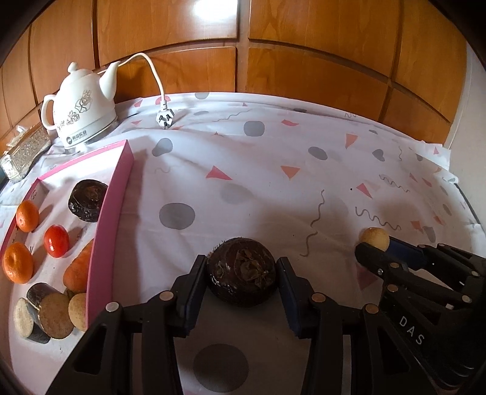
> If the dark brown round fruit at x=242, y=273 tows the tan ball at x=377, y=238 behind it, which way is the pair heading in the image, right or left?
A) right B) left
B)
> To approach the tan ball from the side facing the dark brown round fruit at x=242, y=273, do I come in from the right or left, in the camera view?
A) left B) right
A)
